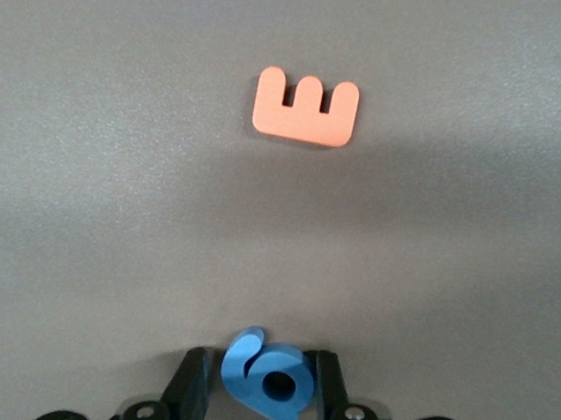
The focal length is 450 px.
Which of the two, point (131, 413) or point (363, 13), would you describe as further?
point (363, 13)

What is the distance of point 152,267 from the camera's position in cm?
15.5

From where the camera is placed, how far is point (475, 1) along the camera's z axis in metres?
0.145

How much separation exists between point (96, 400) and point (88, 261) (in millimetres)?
51

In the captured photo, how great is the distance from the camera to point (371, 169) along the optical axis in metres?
0.150

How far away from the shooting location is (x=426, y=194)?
0.494 feet

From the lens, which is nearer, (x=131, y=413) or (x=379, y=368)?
(x=131, y=413)

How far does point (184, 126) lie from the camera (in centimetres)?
15.0

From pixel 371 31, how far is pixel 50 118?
110mm

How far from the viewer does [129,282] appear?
156 millimetres

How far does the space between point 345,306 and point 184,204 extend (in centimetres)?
6.6

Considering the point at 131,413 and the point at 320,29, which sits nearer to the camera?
the point at 131,413

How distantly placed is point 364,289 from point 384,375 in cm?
3.3

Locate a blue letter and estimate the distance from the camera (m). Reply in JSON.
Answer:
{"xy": [268, 377], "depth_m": 0.154}

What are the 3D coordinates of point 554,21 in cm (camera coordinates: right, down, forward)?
(9.0, -6.2, 14.5)

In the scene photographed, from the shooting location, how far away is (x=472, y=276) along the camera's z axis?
0.501 feet

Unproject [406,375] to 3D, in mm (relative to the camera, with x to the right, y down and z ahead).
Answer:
(45, 59, 157)

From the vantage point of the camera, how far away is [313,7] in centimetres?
14.6
